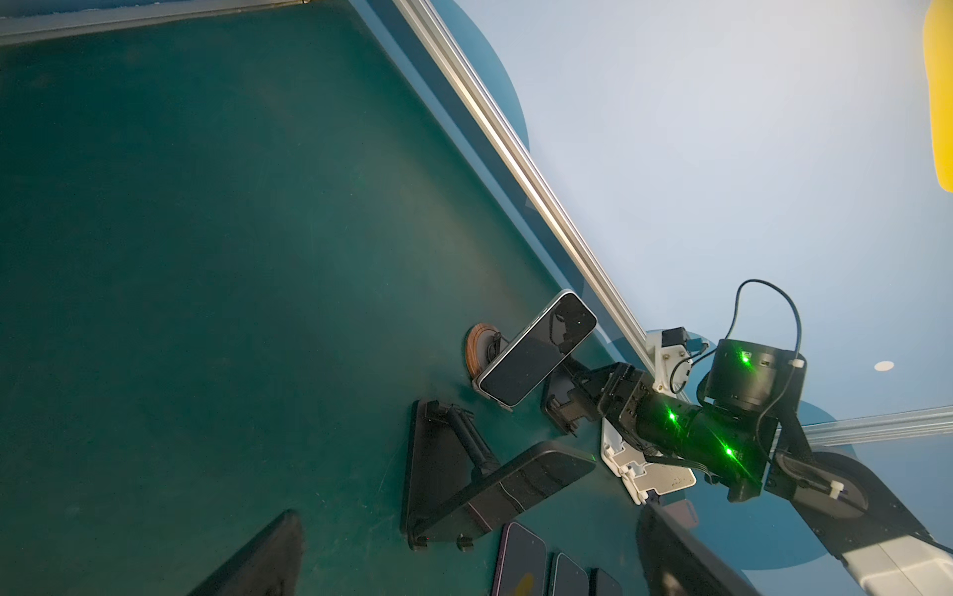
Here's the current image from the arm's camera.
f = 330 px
Would a robot that picked up the phone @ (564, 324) and carried it to the black stand @ (464, 493) need to move it farther from the camera or closer to the camera?
=> closer
vertically in the picture, does the phone go down or up to reach the black stand @ (464, 493)?
=> down
